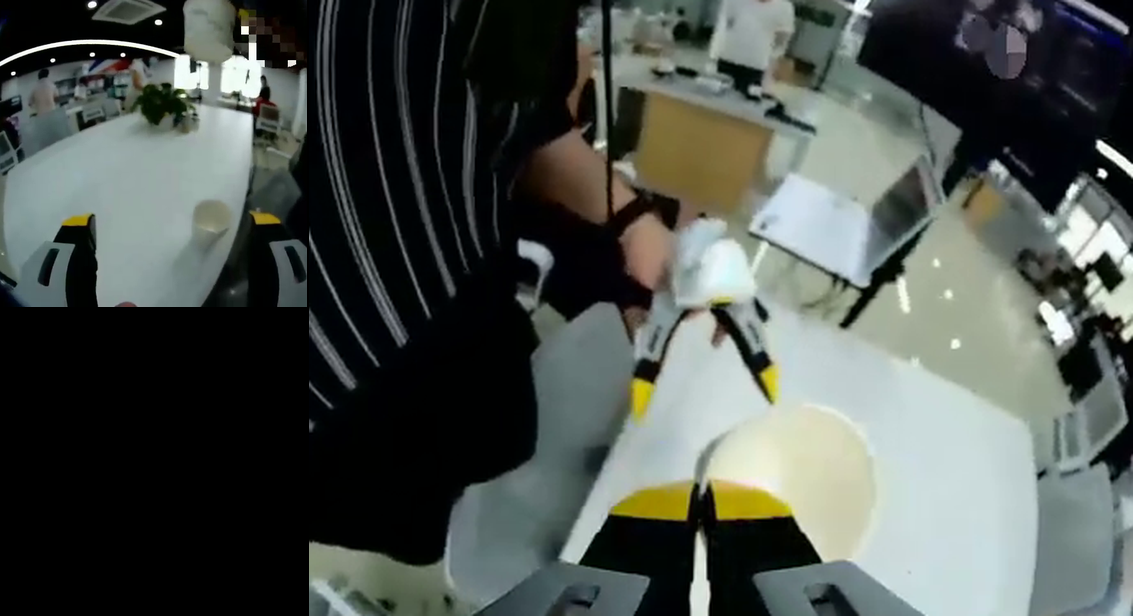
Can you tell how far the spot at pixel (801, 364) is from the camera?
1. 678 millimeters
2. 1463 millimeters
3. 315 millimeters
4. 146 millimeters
1
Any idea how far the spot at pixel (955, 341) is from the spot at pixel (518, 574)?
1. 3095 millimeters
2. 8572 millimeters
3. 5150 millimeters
1
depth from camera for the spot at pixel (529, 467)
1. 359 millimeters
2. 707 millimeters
1
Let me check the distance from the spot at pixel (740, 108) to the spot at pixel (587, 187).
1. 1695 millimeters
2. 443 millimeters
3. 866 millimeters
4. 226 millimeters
1
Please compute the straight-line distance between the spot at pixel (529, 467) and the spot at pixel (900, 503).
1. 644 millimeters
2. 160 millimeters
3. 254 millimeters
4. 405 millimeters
1
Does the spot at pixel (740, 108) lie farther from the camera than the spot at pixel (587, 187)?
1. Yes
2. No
1
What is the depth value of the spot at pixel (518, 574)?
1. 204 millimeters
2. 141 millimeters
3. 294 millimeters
3
